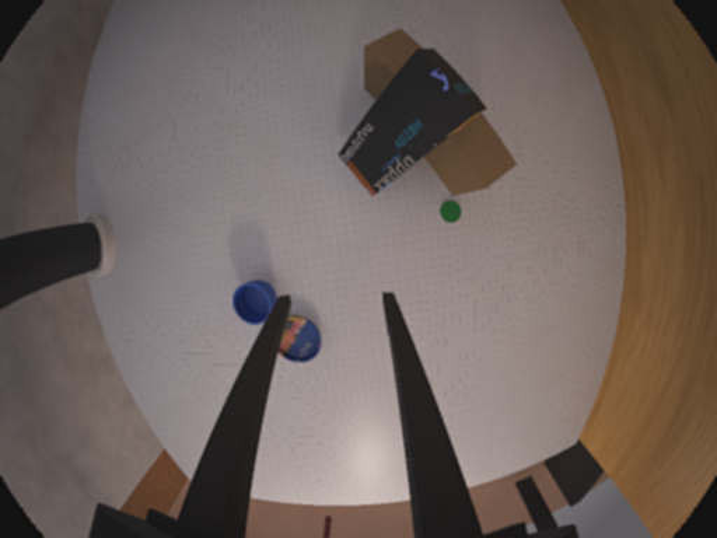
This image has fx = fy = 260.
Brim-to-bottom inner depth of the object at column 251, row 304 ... 21 millimetres
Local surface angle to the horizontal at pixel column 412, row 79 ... 57°
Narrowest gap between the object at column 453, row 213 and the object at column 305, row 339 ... 158 millimetres
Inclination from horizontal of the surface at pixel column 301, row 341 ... 0°
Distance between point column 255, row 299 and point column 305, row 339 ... 66 millimetres
